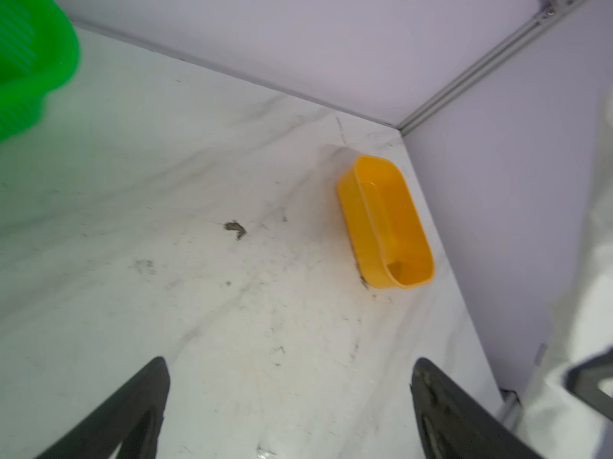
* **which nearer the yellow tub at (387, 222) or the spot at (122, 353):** the spot at (122, 353)
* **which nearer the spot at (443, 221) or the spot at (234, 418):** the spot at (234, 418)
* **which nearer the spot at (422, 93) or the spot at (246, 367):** the spot at (246, 367)
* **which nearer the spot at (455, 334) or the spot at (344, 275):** the spot at (344, 275)
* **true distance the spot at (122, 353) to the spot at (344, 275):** 32.8 centimetres
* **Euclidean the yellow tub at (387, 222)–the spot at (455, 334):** 28.3 centimetres
